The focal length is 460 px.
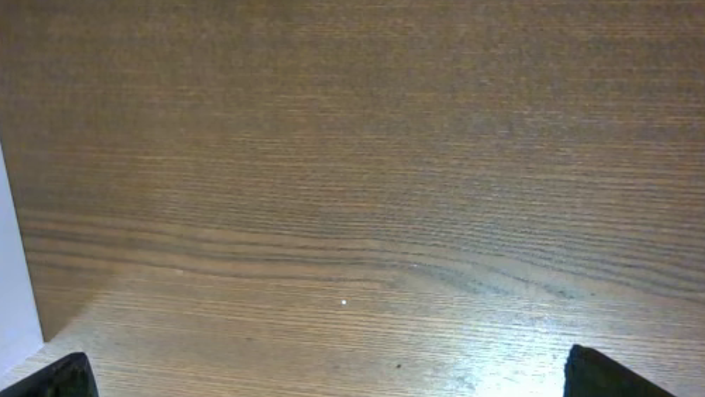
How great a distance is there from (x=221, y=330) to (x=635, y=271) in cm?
23.3

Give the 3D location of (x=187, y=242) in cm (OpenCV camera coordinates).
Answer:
(-9.8, 2.6, 26.2)

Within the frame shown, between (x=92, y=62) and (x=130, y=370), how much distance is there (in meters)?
0.19

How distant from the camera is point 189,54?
0.24m

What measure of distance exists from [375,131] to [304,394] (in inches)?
6.45

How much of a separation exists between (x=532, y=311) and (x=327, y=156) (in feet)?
0.47

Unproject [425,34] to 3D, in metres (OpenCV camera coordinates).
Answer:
(0.036, -0.083, 0.236)

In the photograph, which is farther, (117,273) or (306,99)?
(117,273)

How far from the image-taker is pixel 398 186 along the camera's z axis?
250mm

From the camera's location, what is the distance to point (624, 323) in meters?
0.26

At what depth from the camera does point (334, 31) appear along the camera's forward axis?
0.24 metres

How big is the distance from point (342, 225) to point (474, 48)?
11.4cm

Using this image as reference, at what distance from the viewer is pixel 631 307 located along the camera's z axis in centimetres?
25.5

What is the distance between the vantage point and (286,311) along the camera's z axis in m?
0.27

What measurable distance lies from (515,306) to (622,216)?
7.2cm

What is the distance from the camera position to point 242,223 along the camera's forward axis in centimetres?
25.8

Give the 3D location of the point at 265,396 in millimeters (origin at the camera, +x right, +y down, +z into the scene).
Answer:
(-55, 123, 277)

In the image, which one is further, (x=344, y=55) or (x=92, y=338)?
(x=92, y=338)

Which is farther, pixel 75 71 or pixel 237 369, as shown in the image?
pixel 237 369

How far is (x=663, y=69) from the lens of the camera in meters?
0.23

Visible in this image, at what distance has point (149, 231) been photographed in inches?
10.32
